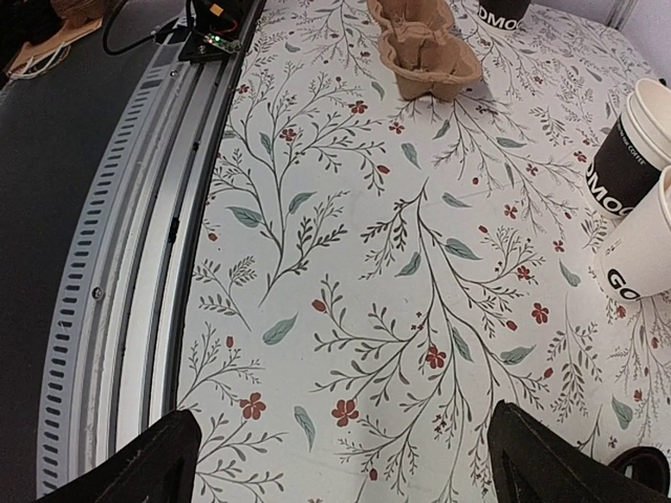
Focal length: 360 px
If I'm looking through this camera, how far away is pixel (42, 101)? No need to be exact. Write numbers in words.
Thirty-eight centimetres.
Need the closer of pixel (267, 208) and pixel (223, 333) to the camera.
Pixel (223, 333).
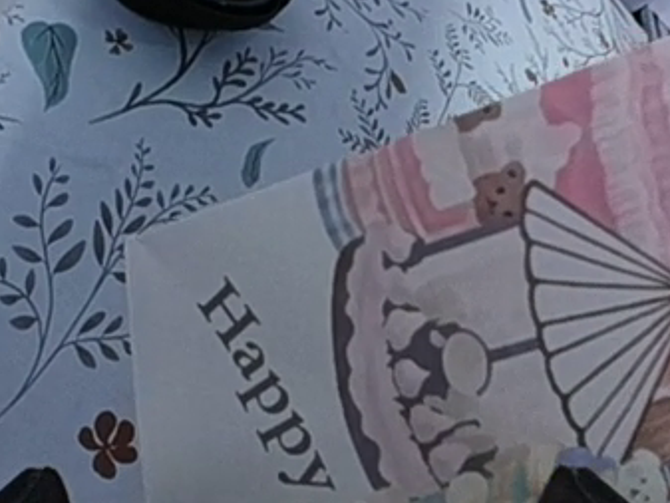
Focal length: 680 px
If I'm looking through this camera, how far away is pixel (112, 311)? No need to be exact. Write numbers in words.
Eighteen centimetres.
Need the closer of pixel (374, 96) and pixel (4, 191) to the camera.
Pixel (4, 191).
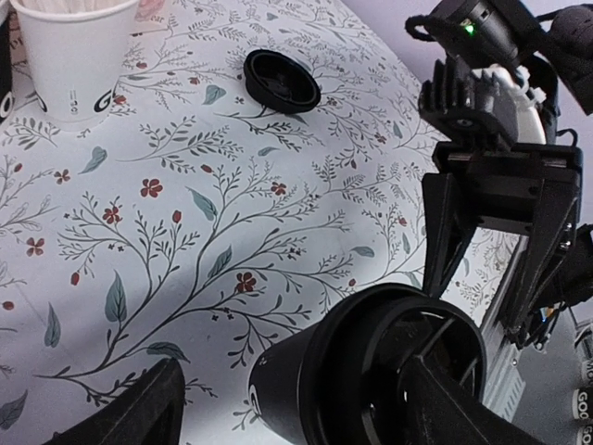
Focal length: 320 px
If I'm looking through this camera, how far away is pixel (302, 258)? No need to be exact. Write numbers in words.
Twenty-four centimetres.
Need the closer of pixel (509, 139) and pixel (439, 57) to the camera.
Pixel (509, 139).
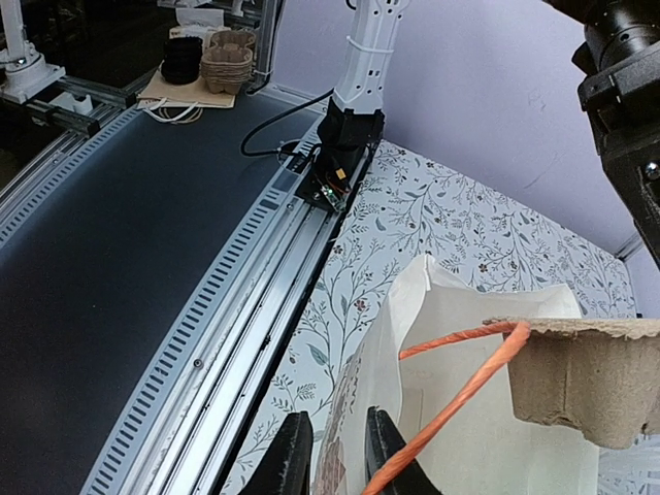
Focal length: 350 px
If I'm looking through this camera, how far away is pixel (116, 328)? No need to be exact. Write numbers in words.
Thirty-seven centimetres.
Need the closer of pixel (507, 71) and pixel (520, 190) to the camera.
Pixel (507, 71).
